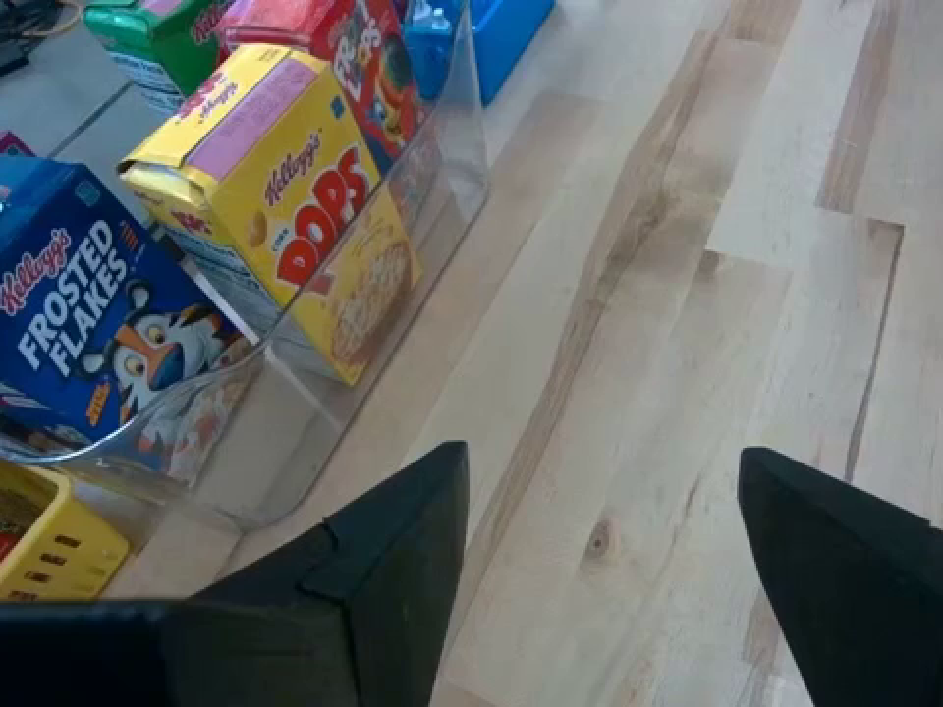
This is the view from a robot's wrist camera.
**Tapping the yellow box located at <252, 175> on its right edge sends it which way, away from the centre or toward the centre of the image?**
away from the centre

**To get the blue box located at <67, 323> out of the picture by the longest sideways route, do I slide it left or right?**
right

